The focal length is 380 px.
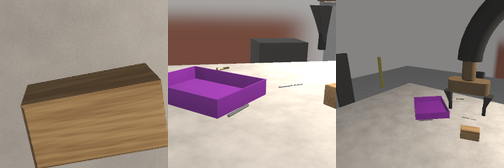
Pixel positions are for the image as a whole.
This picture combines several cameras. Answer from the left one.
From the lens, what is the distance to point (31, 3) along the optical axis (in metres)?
0.193

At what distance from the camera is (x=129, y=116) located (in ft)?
0.564

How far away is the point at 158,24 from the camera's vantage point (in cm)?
19.9

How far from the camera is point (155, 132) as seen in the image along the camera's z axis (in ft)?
0.573

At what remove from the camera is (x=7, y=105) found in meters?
0.206

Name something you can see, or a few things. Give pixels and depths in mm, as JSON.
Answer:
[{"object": "block", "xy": [95, 115], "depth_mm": 171}]
